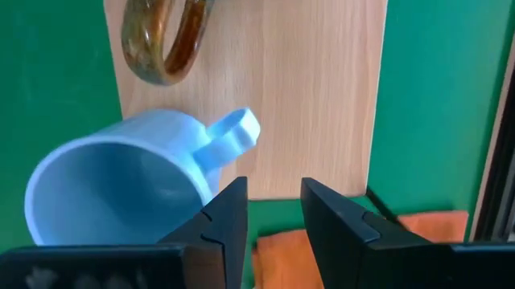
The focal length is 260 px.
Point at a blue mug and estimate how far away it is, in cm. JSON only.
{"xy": [100, 184], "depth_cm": 15.4}
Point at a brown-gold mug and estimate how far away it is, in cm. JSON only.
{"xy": [162, 71], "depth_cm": 10.5}
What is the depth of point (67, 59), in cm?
22.6
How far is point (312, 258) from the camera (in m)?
0.291
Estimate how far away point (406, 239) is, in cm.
6.1
